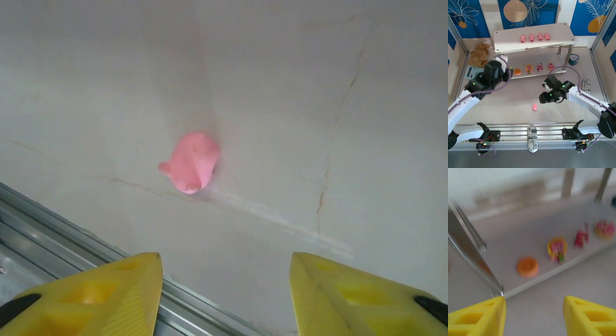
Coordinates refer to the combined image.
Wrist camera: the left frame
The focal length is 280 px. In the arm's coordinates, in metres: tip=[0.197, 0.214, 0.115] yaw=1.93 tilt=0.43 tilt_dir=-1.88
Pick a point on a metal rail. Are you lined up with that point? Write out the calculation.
Metal rail: at (42, 224)
Going straight down, the gripper lands at: (276, 187)
Error right in the image: about -0.243 m
Error up in the image: about -0.068 m
Image right, in the arm's axes = (cos(yaw), sin(yaw)) = (cos(1.93), sin(1.93)) = (-0.352, 0.936)
Image up, in the arm's axes = (-sin(yaw), cos(yaw)) = (-0.936, -0.352)
Move = error right * image right + error up * image up = -0.243 * (-0.352, 0.936) + (-0.068) * (-0.936, -0.352) = (0.149, -0.204) m
Target = tip + move = (0.197, 0.214) + (0.149, -0.204) = (0.346, 0.010) m
Length of the move = sqrt(0.149^2 + (-0.204)^2) = 0.253 m
Lined up (within 0.02 m)? 0.253 >= 0.02, so no
